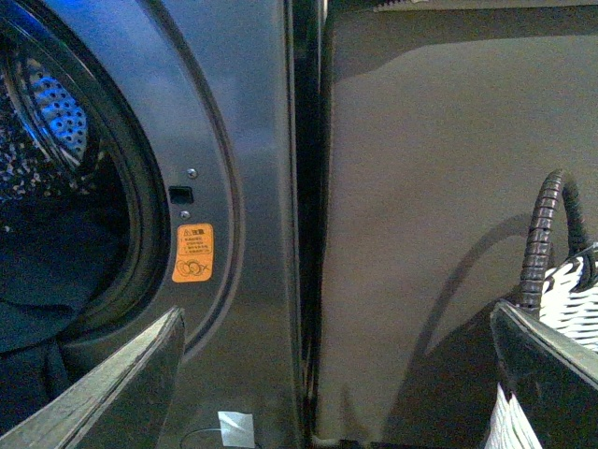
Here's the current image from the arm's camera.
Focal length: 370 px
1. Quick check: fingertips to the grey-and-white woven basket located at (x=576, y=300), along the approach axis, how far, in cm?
about 14.4 centimetres
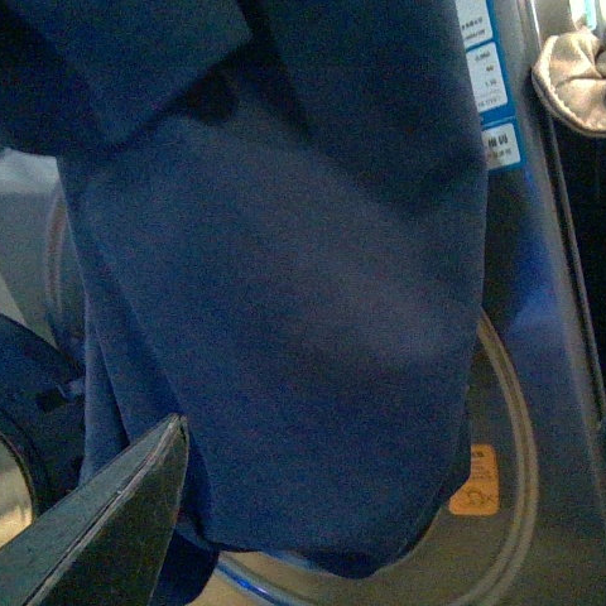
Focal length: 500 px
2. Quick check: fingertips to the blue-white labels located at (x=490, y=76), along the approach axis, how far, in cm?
about 18.3 centimetres
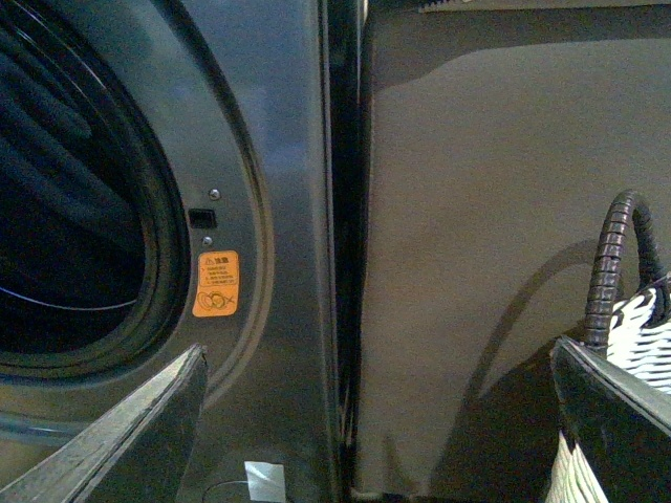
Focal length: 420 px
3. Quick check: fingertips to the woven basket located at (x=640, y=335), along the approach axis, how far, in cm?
about 14.0 centimetres
